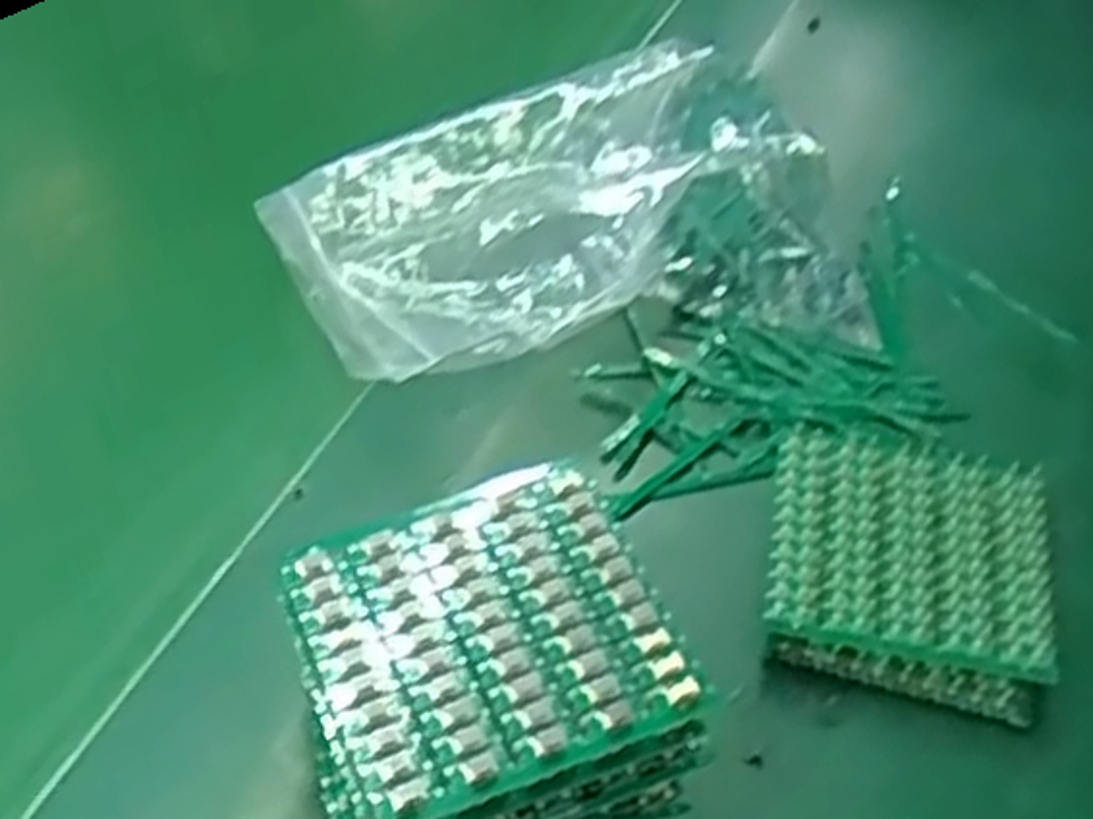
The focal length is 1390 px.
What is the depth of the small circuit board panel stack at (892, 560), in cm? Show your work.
Endpoints: (788, 434), (1030, 724)
Real span ≈ 12.2 cm
Span in pixels = √((1030 − 788)² + (724 − 434)²) = 378 px
Distance from the camera = focal length × real span / span in pixels = 1390 × 12.2 / 378 = 44.9 cm
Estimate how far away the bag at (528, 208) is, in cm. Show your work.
Endpoints: (258, 221), (826, 176)
Real span ≈ 21.8 cm
Span in pixels = √((826 − 258)² + (221 − 176)²) = 570 px
Distance from the camera = focal length × real span / span in pixels = 1390 × 21.8 / 570 = 53.2 cm
